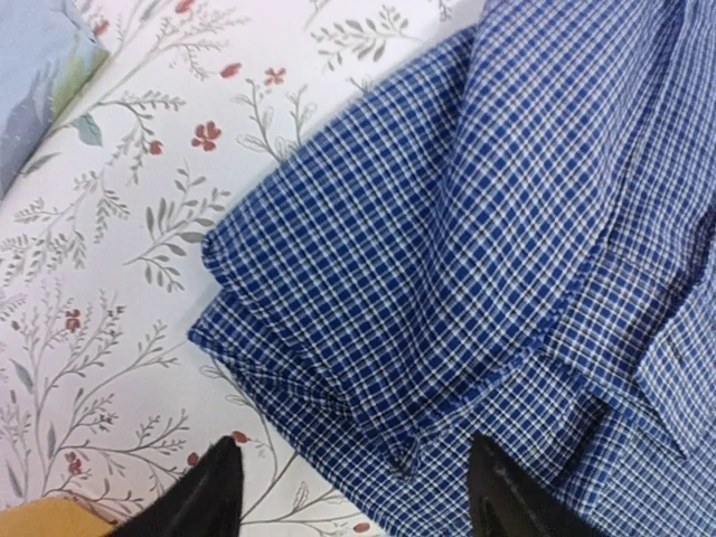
Prompt: Estimate the left/right move needed to align the gripper with the floral table cover at (209, 88).
Response: left by 7.7 cm

Prompt: Give the up/down error between the gripper's forward axis and the floral table cover at (209, 88), measured in the wrist camera view.
Response: up by 9.4 cm

Prompt: I need the approach-axis distance from the fingertips to the floral table cover at (209, 88).
Response: 13.7 cm

